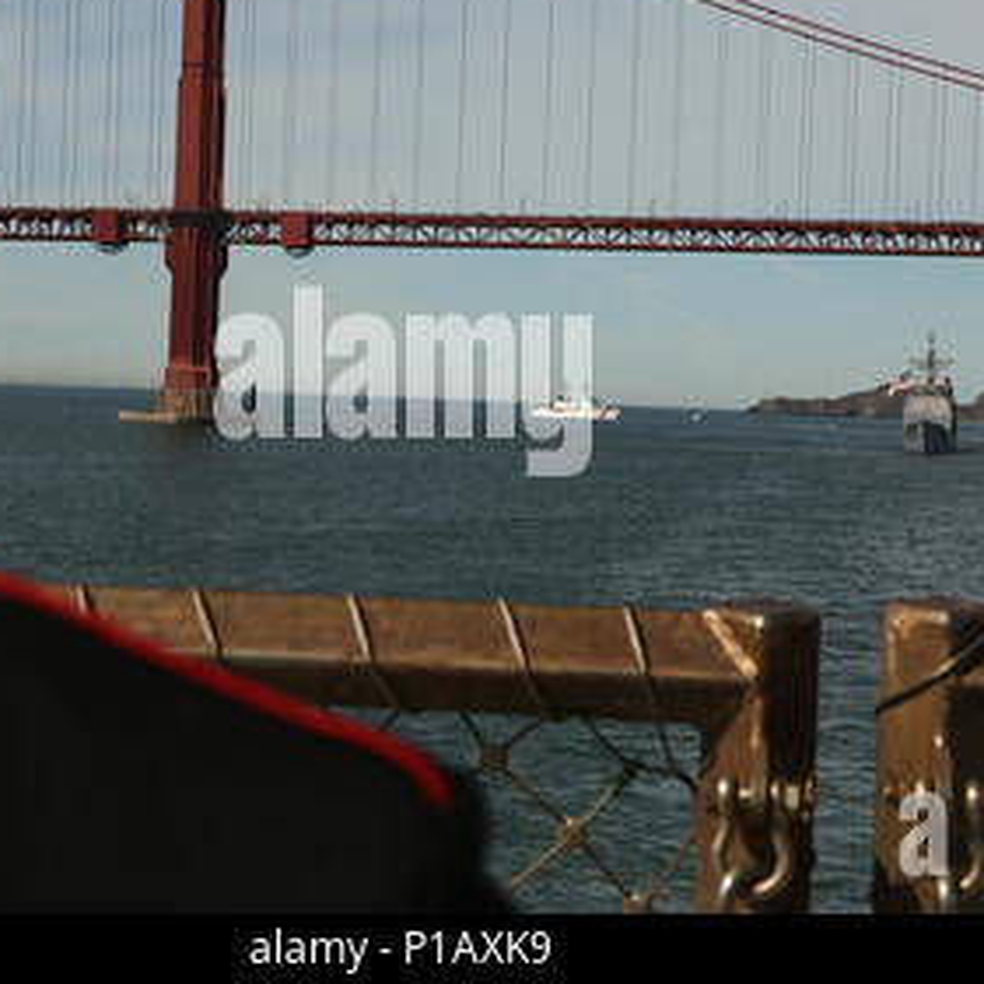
### I want to know how far the railing post seen at x=933, y=758 is from the camera. (in metres) Digits only.
2.1

